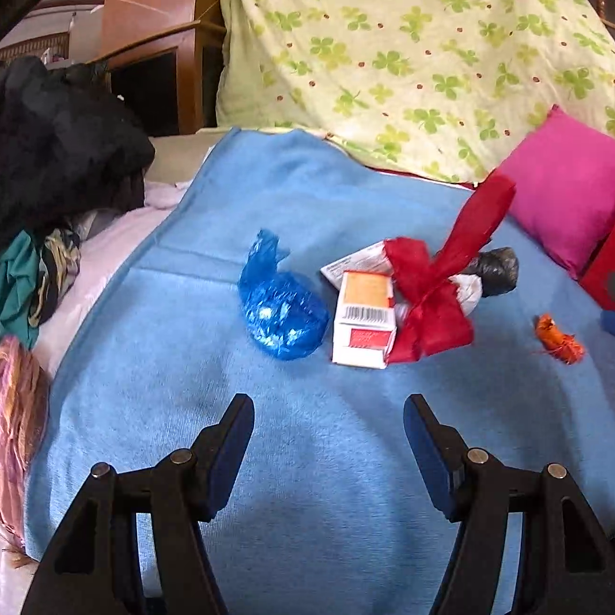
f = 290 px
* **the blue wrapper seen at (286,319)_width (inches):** 2.1
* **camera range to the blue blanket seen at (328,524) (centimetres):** 15.2
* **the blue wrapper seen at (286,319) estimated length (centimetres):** 8.9
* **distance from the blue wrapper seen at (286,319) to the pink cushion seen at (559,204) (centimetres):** 55.3
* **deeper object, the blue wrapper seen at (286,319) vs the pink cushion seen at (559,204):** pink cushion
